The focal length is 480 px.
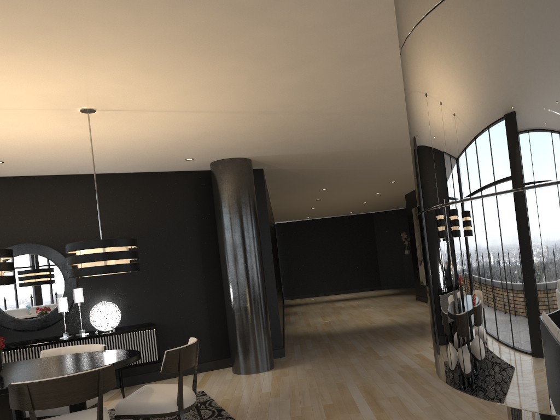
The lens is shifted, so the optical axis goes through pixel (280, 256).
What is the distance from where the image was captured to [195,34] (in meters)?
2.82

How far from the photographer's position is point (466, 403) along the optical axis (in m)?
4.08

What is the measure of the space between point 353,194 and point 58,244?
7.08 m

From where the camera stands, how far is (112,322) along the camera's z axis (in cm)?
560

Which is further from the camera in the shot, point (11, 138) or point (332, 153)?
point (332, 153)

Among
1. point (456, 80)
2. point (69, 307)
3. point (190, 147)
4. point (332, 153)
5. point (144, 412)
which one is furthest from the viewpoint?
point (332, 153)

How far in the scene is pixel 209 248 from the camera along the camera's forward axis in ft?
21.7

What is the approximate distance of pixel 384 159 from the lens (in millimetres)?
7316

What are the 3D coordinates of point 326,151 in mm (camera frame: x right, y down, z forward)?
(607, -1372, 6337)

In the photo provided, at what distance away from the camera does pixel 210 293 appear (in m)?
6.60

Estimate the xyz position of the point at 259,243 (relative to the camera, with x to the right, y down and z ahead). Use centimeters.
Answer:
(-27, -16, 626)

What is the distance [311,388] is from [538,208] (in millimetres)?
4179

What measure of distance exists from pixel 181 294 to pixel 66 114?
3.08 metres

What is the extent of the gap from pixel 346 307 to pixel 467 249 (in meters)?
11.4

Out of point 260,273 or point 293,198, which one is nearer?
point 260,273

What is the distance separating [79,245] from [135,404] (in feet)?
4.16

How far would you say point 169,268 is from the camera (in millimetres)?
6411

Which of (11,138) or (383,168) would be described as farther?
(383,168)

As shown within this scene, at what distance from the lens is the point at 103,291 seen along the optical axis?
20.0 ft

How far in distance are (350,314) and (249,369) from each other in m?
5.28

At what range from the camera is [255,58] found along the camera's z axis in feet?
10.6

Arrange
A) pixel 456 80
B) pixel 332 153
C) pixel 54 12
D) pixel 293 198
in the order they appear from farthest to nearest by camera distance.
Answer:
1. pixel 293 198
2. pixel 332 153
3. pixel 54 12
4. pixel 456 80

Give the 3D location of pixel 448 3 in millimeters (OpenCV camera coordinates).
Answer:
(489, -735, 1404)
